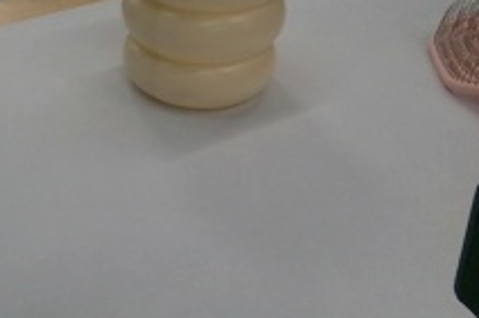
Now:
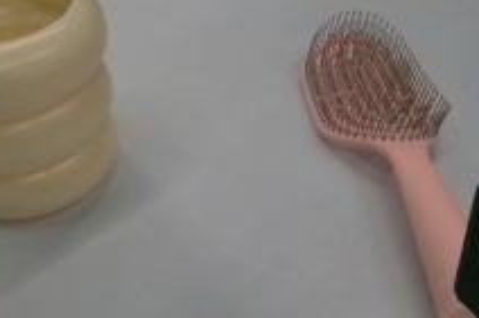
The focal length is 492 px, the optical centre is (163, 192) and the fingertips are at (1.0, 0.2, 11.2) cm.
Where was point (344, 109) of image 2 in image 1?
[472, 68]
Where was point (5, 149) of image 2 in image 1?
[197, 38]
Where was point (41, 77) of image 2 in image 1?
out of view
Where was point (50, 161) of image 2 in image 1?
[228, 57]
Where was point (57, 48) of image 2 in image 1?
out of view
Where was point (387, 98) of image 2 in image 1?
out of view
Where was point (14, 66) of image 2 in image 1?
out of view
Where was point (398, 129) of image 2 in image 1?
out of view
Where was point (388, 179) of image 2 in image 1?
out of view
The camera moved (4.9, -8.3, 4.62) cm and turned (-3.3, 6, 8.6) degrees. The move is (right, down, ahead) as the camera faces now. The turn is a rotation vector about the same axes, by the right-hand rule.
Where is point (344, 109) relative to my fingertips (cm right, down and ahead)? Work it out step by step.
Match in image 1: (472, 68)
Lens distortion: small
Without the rotation = (472, 68) rotated by (3.3, -6, -8.6) degrees = (387, 6)
Shift in y = 6 - 109 = -103 px
Pixels from centre = 6 - 192 = -186 px
Depth = (focal length * move down - pixels from centre * move ahead) / shift = (492 * (-8.3) - (-186) * 4.62) / (-103) = (-4083.6 - (-859.32)) / (-103) = -3224.28 / (-103) = 31.3 cm
Right of the camera = (x - centre x) * depth / focal length = (344 - 163) * 31.3 / 492 = 11.5 cm
Down from the camera = (y - centre y) * depth / focal length = (109 - 192) * 31.3 / 492 = -5.3 cm
Offset = (right, down, depth) - fingertips = (11.5, -5.3, 31.3) - (1.0, 0.2, 11.2) = (10.5, -5.5, 20.1) cm
Between the fingers? no
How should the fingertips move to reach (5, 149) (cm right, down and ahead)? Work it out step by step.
Match in image 1: (197, 38)
Lens distortion: small
Without the rotation = (197, 38) rotated by (3.3, -6, -8.6) degrees = (120, 7)
Shift in y = 7 - 149 = -142 px
Pixels from centre = 7 - 192 = -185 px
Depth = (focal length * move down - pixels from centre * move ahead) / shift = (492 * (-8.3) - (-185) * 4.62) / (-142) = (-4083.6 - (-854.7)) / (-142) = -3228.9 / (-142) = 22.7 cm
Right of the camera = (x - centre x) * depth / focal length = (5 - 163) * 22.7 / 492 = -7.3 cm
Down from the camera = (y - centre y) * depth / focal length = (149 - 192) * 22.7 / 492 = -2.0 cm
Offset = (right, down, depth) - fingertips = (-7.3, -2.0, 22.7) - (1.0, 0.2, 11.2) = (-8.3, -2.2, 11.5) cm
Between the fingers? no
